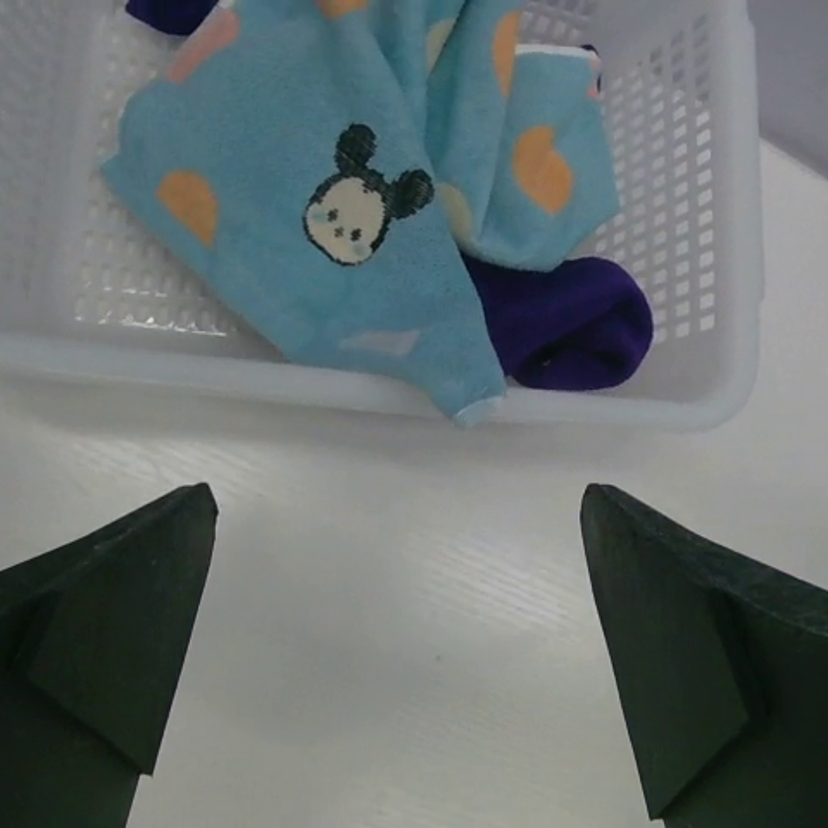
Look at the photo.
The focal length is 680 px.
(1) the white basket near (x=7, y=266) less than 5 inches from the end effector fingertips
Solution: No.
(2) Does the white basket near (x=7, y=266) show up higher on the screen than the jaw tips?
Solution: Yes.
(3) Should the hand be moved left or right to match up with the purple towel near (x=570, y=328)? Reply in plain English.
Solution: To reach the purple towel near (x=570, y=328), the hand has to go right.
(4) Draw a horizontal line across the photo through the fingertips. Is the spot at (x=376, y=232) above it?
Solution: Yes.
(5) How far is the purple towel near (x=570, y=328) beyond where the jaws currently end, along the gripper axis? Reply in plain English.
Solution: To be level with the purple towel near (x=570, y=328), the gripper must still advance 15.3 centimeters.
